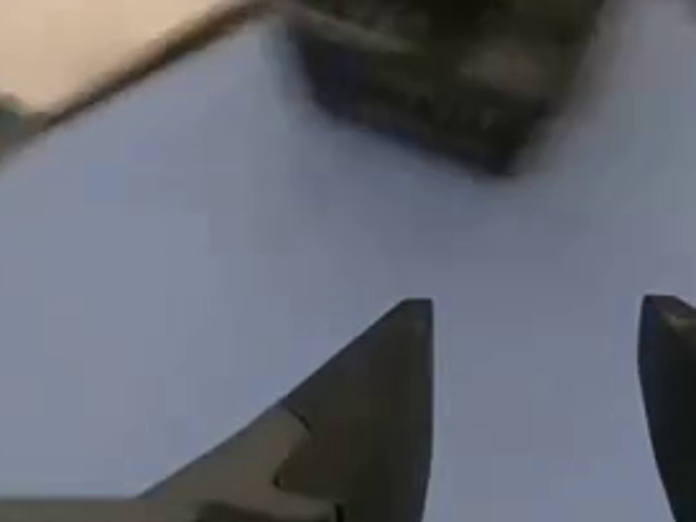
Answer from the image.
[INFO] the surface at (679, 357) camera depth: 0.087 metres
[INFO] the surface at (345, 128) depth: 0.323 metres
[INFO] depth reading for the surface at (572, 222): 0.295 metres
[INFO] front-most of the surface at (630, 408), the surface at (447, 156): The surface at (630, 408)
